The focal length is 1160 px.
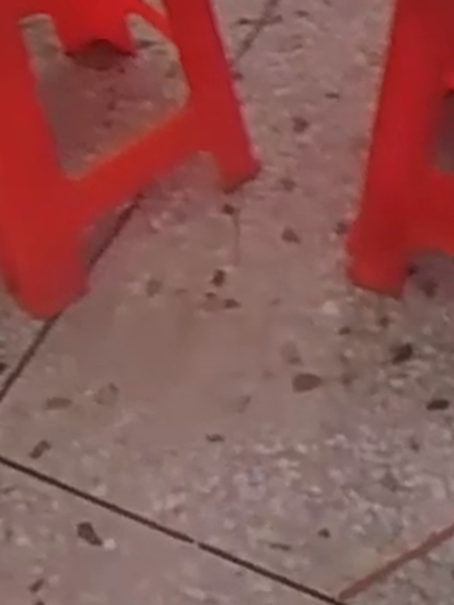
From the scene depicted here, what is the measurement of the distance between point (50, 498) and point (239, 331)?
0.995ft

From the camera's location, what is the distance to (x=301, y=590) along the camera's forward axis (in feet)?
3.91

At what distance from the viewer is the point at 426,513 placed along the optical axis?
121.3cm

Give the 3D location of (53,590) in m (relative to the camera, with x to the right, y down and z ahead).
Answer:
(-0.178, 0.297, 1.213)

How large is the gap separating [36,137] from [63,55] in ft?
0.99

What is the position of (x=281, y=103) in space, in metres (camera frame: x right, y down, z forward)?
(0.076, -0.276, 1.595)

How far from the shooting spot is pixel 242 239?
58.37 inches

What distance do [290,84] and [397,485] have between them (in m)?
0.67

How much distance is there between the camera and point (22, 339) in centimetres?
141.5

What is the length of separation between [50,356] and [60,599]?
301 mm

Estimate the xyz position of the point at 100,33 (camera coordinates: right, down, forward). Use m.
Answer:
(-0.181, -0.387, 1.674)

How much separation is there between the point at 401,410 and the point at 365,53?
2.068 feet

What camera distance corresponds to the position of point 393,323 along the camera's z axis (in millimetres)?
1376

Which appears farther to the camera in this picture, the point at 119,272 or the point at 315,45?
the point at 315,45

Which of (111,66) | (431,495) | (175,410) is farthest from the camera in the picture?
(111,66)

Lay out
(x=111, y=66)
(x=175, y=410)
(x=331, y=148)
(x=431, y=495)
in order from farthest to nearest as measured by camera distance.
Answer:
(x=111, y=66), (x=331, y=148), (x=175, y=410), (x=431, y=495)

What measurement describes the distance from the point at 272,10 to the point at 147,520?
0.88 meters

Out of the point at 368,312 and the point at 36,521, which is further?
the point at 368,312

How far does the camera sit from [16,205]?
4.969ft

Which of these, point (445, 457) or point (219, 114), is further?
point (219, 114)

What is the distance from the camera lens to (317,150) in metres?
1.55

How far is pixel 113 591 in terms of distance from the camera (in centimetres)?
120.8

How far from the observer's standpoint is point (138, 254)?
1492 millimetres
